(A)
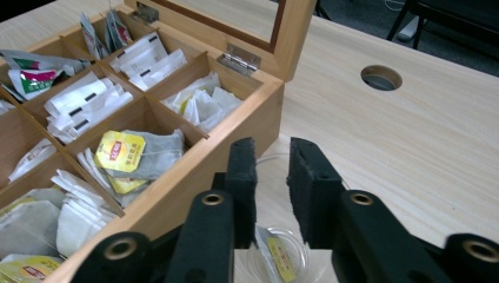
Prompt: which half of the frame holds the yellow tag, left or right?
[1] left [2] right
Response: [1] left

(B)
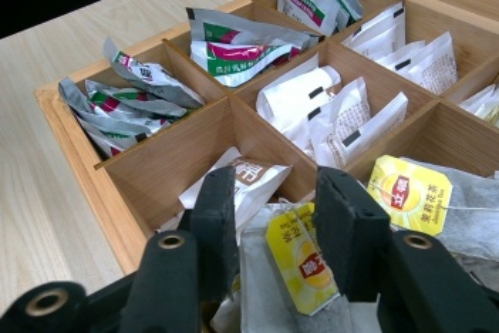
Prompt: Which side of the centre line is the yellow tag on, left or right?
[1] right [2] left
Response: [1] right

